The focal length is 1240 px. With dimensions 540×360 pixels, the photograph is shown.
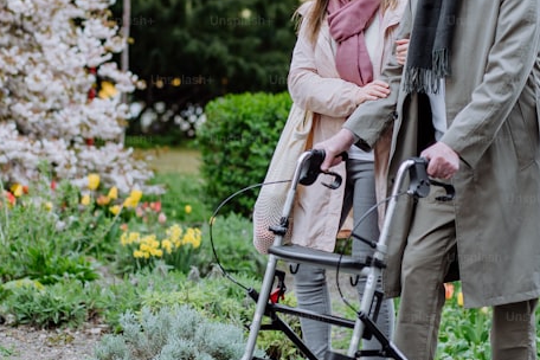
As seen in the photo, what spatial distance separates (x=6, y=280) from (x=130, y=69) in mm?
15820

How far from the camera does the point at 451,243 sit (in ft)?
14.9

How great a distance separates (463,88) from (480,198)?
42 centimetres

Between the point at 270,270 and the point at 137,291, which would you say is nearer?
the point at 270,270

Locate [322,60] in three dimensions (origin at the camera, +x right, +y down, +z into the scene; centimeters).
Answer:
(22, -49, 509)

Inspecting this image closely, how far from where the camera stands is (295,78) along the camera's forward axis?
503cm

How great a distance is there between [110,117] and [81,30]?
1.51 m

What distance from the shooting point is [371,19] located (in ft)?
16.7

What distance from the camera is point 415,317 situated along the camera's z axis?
455 cm

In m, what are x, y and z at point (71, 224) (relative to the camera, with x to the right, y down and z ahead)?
(-1.43, 0.32, 8.88)

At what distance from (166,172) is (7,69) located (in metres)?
6.53

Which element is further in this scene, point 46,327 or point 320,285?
point 46,327

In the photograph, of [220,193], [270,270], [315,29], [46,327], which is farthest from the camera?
[220,193]

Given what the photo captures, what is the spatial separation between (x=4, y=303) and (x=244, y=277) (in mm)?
1606

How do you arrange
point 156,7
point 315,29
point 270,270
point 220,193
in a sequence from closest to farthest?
point 270,270, point 315,29, point 220,193, point 156,7

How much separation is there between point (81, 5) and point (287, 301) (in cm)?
494

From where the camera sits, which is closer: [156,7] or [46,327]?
[46,327]

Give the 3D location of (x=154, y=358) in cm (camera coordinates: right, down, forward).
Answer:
(-50, 78, 544)

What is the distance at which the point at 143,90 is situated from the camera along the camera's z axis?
23.4m

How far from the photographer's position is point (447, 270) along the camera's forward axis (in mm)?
4610

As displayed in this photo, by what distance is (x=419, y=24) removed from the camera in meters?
4.53

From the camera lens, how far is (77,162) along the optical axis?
1085 centimetres

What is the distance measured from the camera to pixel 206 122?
39.8 feet
